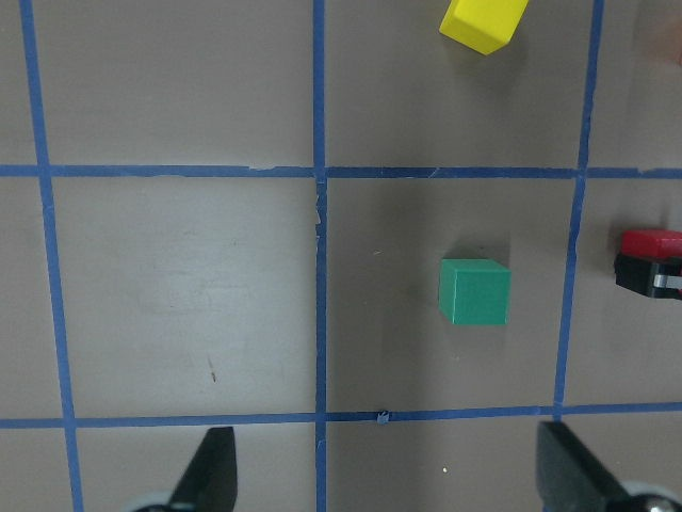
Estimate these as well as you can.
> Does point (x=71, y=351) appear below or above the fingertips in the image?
Point (x=71, y=351) appears above the fingertips in the image.
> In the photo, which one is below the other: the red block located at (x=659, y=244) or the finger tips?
In the photo, the finger tips are below the red block located at (x=659, y=244).
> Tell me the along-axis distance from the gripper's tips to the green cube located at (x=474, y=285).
Estimated 25.9 centimeters.
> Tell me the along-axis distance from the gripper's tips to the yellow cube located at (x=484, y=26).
Estimated 24.5 centimeters.
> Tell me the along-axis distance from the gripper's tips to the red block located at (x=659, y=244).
Estimated 27.0 centimeters.
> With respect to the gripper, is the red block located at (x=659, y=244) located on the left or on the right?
Going by the photo, right.
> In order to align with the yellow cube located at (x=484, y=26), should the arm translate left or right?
I'm going with right.
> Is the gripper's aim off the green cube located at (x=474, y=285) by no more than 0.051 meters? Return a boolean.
False
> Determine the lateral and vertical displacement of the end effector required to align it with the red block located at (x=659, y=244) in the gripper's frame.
You'd move 25.6 centimeters right and 3.9 centimeters up.
